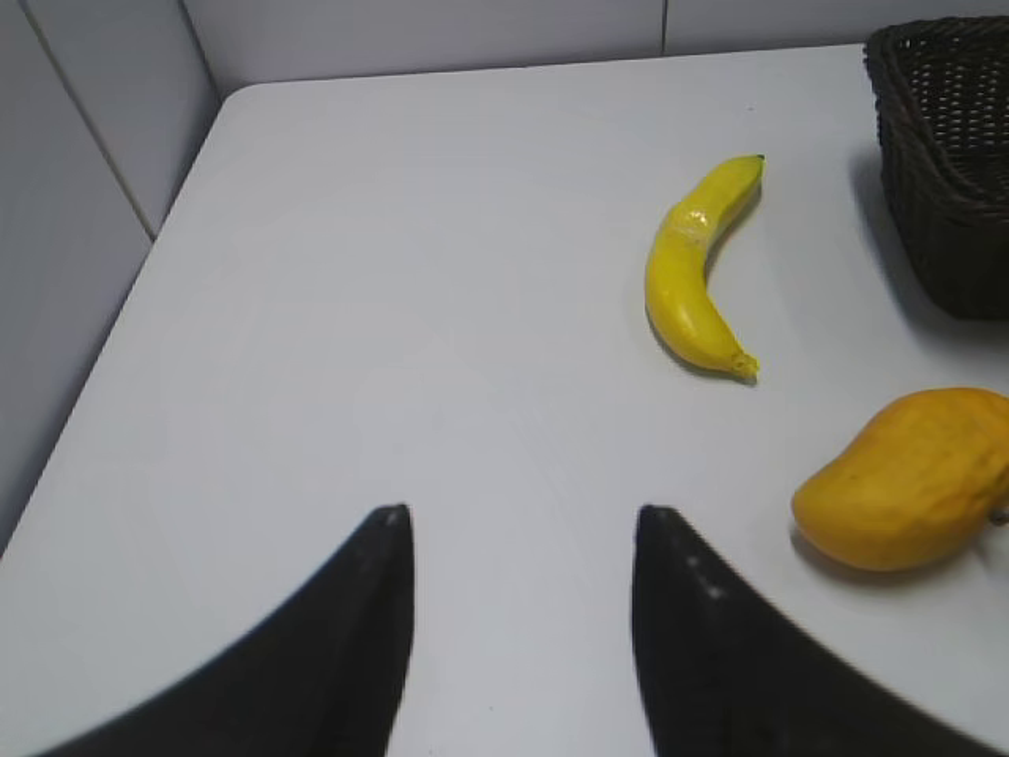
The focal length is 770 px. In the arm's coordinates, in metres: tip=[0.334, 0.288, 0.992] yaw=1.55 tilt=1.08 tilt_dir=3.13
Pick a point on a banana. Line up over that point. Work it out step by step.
Banana: pixel (700, 267)
Spot straight below the gripper: below the picture
Offset right in the picture ≈ 0.113 m
Offset up in the picture ≈ 0.306 m
Picture right, in the arm's axes = (cos(yaw), sin(yaw)) = (cos(1.55), sin(1.55)) = (0.021, 1.000)
Picture up, in the arm's axes = (-sin(yaw), cos(yaw)) = (-1.000, 0.021)
Move = offset right · picture right + offset up · picture up = 0.113 · (0.021, 1.000) + 0.306 · (-1.000, 0.021) = (-0.304, 0.119) m
New position = tip + move = (0.334, 0.288) + (-0.304, 0.119) = (0.030, 0.407) m
Length of the move = √((-0.304)² + 0.119²) = 0.326 m
Lined up before the move (within 0.02 m)? 0.326 ≥ 0.02, so no
